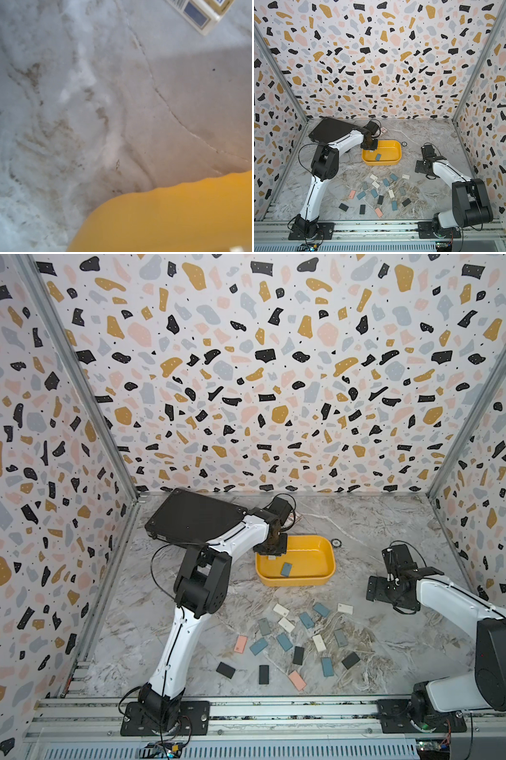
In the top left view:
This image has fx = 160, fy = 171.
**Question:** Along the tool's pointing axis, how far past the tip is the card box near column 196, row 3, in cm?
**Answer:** 3.0 cm

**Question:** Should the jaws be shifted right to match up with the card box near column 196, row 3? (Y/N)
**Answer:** Y

